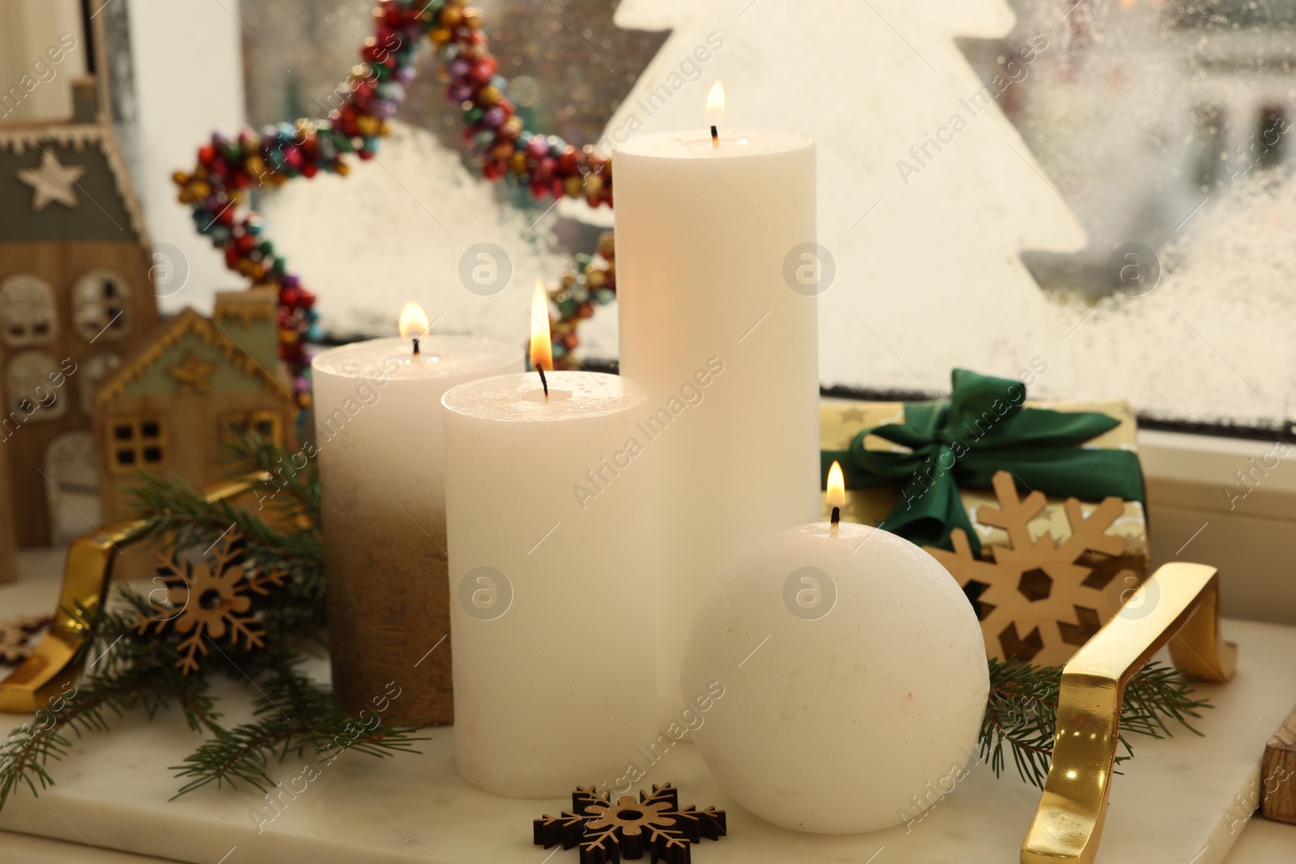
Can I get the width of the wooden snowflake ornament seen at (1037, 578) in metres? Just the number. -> 0.073
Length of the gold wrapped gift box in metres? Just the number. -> 0.134
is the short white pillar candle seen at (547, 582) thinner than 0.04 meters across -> No.
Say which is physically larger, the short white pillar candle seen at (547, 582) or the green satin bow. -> short white pillar candle
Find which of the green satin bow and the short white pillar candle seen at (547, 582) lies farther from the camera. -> green satin bow
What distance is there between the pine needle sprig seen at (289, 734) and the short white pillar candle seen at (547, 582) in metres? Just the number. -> 0.115
